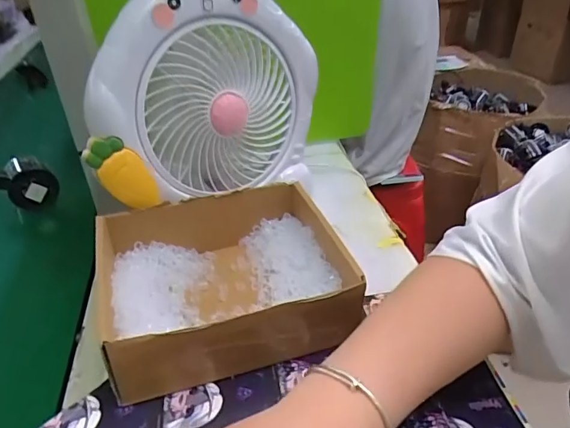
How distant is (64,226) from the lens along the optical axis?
2.074ft

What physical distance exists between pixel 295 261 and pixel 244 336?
0.115 m

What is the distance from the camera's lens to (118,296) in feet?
1.307

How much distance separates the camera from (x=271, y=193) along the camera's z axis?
49.8 centimetres

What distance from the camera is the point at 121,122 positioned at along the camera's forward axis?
0.439 m

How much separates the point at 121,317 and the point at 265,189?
0.194m

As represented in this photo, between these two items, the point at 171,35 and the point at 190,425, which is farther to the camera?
the point at 171,35

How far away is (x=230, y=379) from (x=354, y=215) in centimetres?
25.6

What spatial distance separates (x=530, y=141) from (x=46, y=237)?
120.0cm

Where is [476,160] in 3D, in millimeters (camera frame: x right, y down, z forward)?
(594, -167, 1430)

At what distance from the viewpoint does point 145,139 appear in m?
0.450

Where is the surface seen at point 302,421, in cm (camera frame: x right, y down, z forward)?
(0.9, 10.9, 24.2)

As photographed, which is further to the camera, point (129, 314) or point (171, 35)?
point (171, 35)

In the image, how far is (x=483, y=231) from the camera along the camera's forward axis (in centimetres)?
34.6

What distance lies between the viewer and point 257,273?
47.0 cm

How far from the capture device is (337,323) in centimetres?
38.3

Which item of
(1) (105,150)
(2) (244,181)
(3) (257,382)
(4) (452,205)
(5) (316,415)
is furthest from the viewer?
(4) (452,205)

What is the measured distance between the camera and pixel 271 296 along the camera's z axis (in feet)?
1.444

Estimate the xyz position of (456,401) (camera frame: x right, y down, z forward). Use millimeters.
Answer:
(133, 145, 358)

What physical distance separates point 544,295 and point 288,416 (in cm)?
19.0

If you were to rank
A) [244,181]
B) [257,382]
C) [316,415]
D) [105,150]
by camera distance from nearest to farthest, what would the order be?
[316,415] → [257,382] → [105,150] → [244,181]

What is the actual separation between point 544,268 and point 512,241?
29 mm
